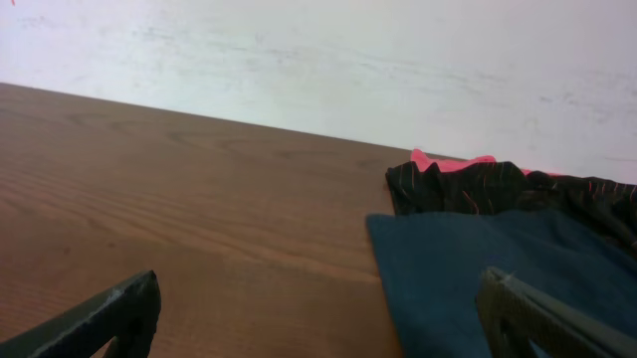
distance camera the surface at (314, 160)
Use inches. I'd estimate 21in.
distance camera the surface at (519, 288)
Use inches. I'd estimate 3in.
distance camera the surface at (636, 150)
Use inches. I'd estimate 19in.
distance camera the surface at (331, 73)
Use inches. I'd estimate 21in.
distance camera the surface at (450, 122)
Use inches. I'd estimate 21in.
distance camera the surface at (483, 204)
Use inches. I'd estimate 17in.
